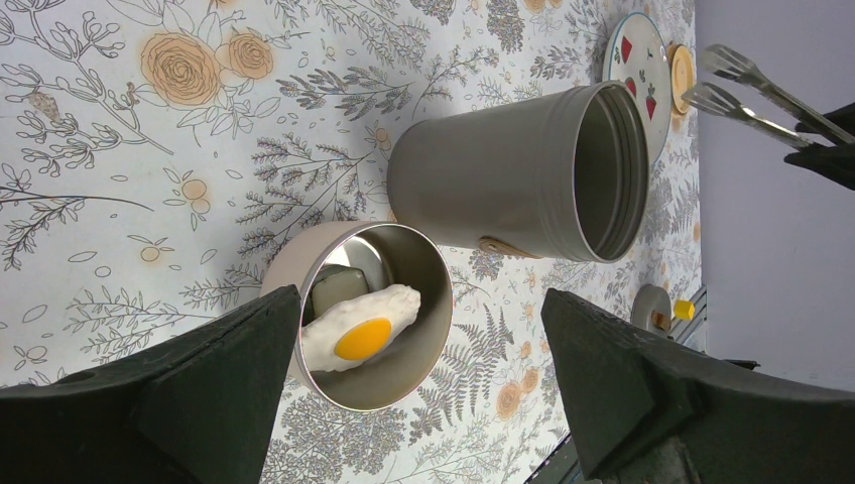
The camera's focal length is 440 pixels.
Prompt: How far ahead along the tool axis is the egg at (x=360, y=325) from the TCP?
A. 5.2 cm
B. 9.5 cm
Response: A

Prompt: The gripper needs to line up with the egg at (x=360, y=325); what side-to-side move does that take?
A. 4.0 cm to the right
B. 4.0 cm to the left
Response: B

